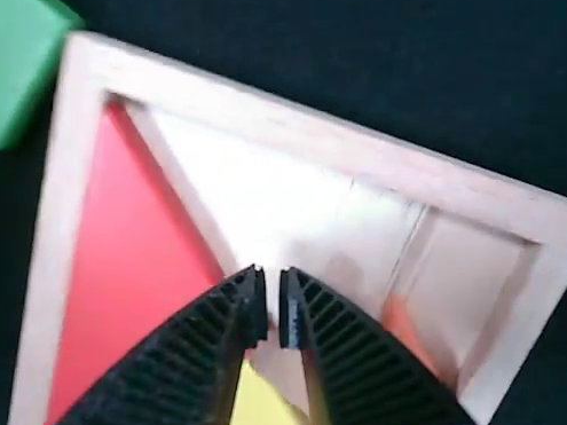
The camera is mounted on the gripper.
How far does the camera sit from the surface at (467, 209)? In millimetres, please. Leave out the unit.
118

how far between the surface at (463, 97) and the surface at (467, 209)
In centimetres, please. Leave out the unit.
2.5

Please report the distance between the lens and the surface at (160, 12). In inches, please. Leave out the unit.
4.5

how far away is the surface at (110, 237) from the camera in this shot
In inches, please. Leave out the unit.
5.0

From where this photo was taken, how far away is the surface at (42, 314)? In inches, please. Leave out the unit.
5.4

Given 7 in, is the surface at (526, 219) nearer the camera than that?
Yes

